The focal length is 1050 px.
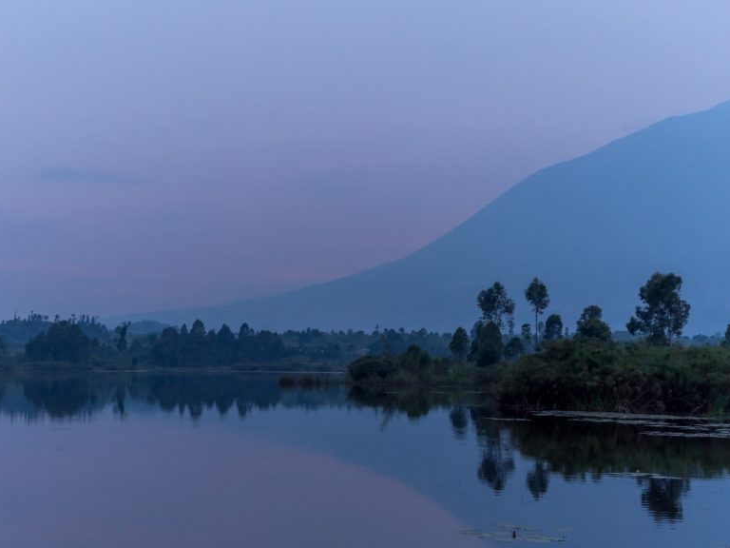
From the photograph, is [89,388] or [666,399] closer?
[666,399]

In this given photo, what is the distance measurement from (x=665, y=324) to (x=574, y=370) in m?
29.0

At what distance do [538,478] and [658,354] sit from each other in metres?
21.8

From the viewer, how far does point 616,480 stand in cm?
2284

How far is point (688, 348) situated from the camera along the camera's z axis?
45558 millimetres

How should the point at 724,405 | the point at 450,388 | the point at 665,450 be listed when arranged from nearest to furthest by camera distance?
the point at 665,450
the point at 724,405
the point at 450,388

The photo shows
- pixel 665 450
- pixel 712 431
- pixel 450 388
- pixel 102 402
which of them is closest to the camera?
pixel 665 450

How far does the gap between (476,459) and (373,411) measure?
20408mm

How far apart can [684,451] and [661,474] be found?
4.72 metres

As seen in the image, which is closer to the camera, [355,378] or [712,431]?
[712,431]

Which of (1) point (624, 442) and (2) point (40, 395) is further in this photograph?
(2) point (40, 395)

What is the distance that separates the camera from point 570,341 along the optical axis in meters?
44.2

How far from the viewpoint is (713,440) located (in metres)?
30.9

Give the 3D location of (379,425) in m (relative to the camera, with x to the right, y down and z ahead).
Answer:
(0.54, 5.62, 38.77)

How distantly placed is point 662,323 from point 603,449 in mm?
43318

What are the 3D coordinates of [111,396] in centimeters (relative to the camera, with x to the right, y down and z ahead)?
(-1486, 717, 6107)

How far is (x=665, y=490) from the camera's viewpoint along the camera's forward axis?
70.1 ft

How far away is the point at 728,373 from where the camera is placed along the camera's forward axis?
41123mm

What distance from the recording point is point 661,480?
74.4 ft

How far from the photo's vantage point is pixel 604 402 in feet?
140

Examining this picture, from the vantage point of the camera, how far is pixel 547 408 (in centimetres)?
4469

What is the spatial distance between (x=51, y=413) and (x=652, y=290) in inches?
1626

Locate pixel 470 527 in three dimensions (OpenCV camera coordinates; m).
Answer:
(1.75, 4.18, 17.27)
